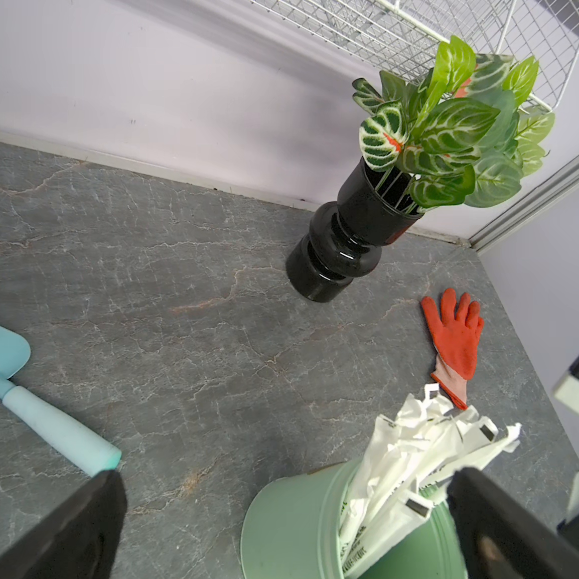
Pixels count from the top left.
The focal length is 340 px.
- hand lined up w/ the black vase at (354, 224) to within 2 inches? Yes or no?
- no
